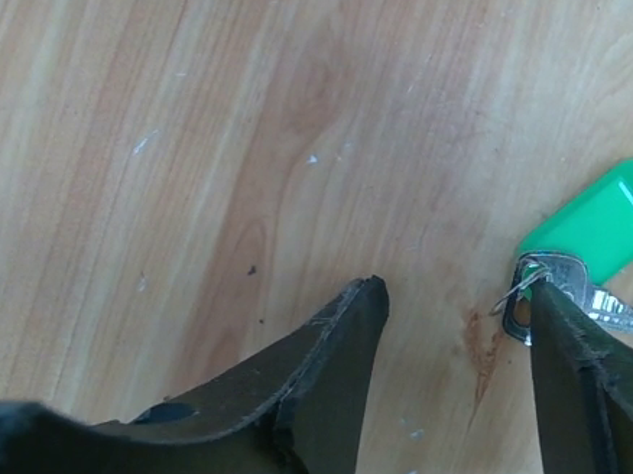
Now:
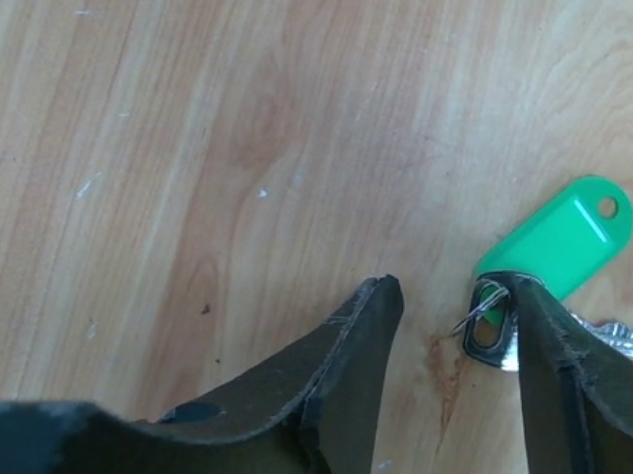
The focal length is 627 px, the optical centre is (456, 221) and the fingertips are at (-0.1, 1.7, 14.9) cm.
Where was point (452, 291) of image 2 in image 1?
[494, 268]
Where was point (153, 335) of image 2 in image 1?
[201, 293]
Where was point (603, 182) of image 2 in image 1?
out of view
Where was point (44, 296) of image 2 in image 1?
[98, 248]
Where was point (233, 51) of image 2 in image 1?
[290, 16]
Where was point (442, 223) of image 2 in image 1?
[488, 198]
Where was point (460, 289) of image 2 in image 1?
[501, 267]
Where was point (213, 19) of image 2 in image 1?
out of view
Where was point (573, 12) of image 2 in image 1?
out of view
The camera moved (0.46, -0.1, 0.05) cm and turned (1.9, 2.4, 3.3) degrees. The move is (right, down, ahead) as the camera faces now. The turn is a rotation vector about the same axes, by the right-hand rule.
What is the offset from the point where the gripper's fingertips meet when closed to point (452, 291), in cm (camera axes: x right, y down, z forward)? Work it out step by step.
Same point in image 1: (494, 268)
Lens distortion: small
Corrected for the turn = (494, 268) rotated by (-1.9, -2.4, -3.3) degrees = (471, 287)
Parallax in x = 471 - 452 = 19 px
Pixels from centre = 471 - 456 = 15 px
Depth = (focal length * move right - pixels from centre * move ahead) / parallax = (627 * 0.46 - 15 * 0.05) / 19 = (288.42 - 0.75) / 19 = 287.67 / 19 = 15.1 cm
Right of the camera = (x - centre x) * depth / focal length = (452 - 456) * 15.1 / 627 = -0.1 cm
Down from the camera = (y - centre y) * depth / focal length = (291 - 221) * 15.1 / 627 = 1.7 cm
From the fingertips = (right, down, depth) - fingertips = (-0.1, 1.7, 15.1) - (-0.1, 1.7, 14.9) = (0.0, 0.0, 0.2) cm
Between the fingers? yes
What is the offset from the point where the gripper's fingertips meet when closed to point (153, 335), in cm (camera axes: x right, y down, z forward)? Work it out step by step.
Same point in image 1: (201, 293)
Lens distortion: small
Corrected for the turn = (201, 293) rotated by (-1.9, -2.4, -3.3) degrees = (174, 331)
Parallax in x = 174 - 153 = 21 px
Pixels from centre = 174 - 456 = -282 px
Depth = (focal length * move right - pixels from centre * move ahead) / parallax = (627 * 0.46 - (-282) * 0.05) / 21 = (288.42 - (-14.1)) / 21 = 302.52 / 21 = 14.4 cm
Right of the camera = (x - centre x) * depth / focal length = (153 - 456) * 14.4 / 627 = -7.0 cm
Down from the camera = (y - centre y) * depth / focal length = (335 - 221) * 14.4 / 627 = 2.6 cm
From the fingertips = (right, down, depth) - fingertips = (-7.0, 2.6, 14.4) - (-0.1, 1.7, 14.9) = (-6.9, 0.9, -0.5) cm
Between the fingers? no
